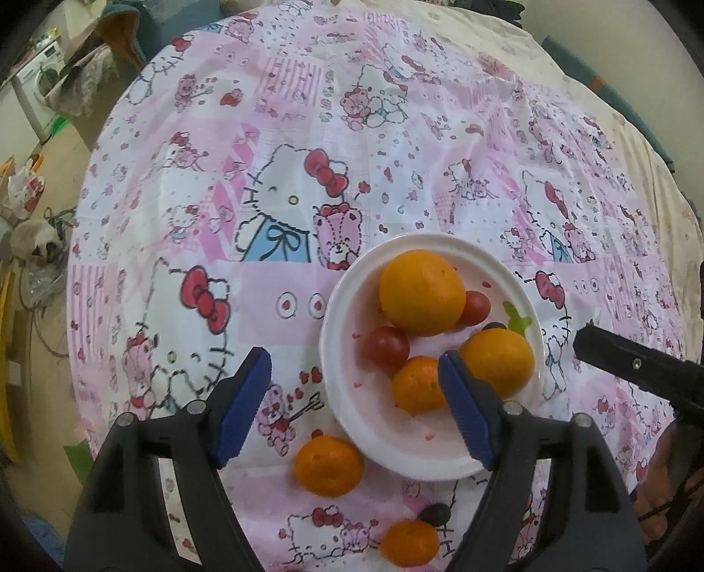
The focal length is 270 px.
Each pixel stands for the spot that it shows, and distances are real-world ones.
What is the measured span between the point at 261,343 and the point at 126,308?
4.64 inches

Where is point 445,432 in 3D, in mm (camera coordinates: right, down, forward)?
(72, 117, 181)

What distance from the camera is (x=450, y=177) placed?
27.0cm

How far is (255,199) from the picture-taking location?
213 millimetres

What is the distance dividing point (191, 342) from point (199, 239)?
3.02 inches

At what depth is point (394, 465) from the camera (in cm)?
14.5

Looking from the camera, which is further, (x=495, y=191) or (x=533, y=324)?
(x=495, y=191)

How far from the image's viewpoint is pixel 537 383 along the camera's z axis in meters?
0.186

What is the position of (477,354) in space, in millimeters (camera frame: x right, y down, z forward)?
(86, 50, 170)

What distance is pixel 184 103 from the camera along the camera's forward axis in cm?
21.9

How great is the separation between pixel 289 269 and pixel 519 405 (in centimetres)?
17.0

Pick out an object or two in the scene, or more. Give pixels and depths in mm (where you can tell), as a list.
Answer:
- small mandarin (416, 386): 166 mm
- dark grape (434, 515)
- white plate (352, 422): 156 mm

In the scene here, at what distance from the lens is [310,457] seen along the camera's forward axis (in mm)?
139

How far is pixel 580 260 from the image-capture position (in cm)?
26.4

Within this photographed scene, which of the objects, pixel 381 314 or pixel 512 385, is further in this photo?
pixel 381 314

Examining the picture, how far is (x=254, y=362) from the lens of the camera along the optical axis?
10.0 cm

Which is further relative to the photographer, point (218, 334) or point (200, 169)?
point (200, 169)

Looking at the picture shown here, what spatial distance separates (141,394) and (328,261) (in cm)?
17.8
